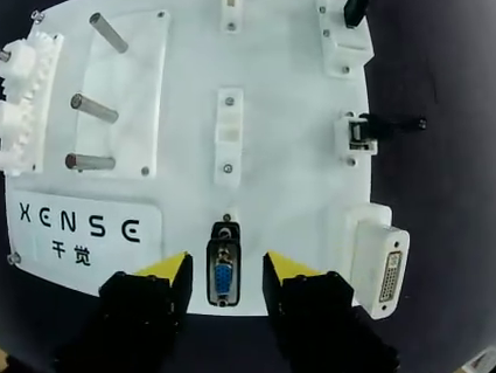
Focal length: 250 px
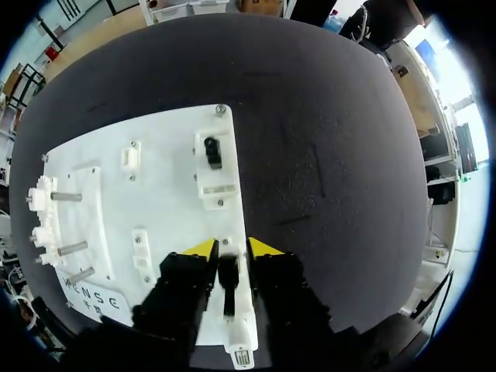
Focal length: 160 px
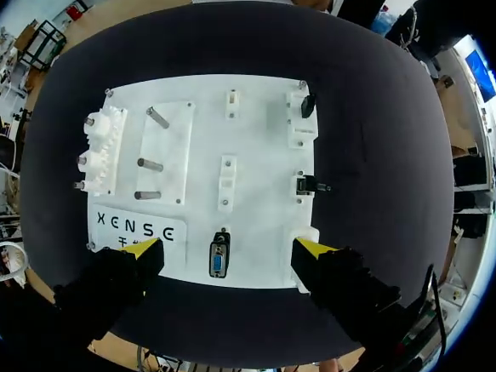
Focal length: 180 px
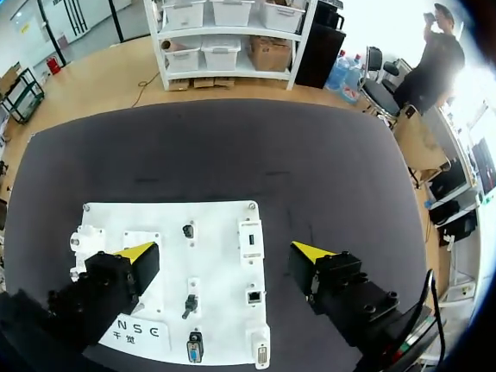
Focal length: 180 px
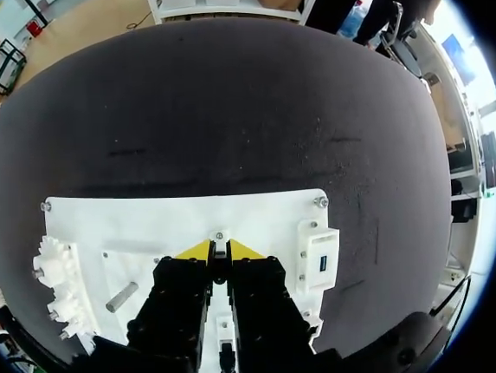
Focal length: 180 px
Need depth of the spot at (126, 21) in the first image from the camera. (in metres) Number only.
0.134
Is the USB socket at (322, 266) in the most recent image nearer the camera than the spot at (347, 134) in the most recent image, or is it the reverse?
USB socket at (322, 266) in the most recent image
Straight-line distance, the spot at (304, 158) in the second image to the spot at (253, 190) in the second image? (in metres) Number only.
0.062
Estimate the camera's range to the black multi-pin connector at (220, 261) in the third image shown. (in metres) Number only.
0.141
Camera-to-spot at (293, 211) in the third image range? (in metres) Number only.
0.190
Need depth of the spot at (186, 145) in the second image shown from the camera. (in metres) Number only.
0.134
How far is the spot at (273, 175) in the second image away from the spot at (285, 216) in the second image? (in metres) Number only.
0.039
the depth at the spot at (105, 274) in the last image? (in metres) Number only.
0.112
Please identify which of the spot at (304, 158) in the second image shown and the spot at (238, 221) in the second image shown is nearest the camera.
spot at (238, 221) in the second image shown
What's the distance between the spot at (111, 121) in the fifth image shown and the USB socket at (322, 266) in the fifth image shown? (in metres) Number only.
0.225
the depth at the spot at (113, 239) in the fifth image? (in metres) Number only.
0.120
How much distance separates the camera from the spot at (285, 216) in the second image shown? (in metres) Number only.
0.145
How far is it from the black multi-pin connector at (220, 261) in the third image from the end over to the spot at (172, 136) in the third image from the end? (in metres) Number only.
0.140
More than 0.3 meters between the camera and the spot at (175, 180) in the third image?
no
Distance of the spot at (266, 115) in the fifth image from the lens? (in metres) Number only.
0.155
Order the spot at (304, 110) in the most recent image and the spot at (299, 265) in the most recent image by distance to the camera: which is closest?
spot at (299, 265) in the most recent image
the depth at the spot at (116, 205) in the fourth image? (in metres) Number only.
0.234
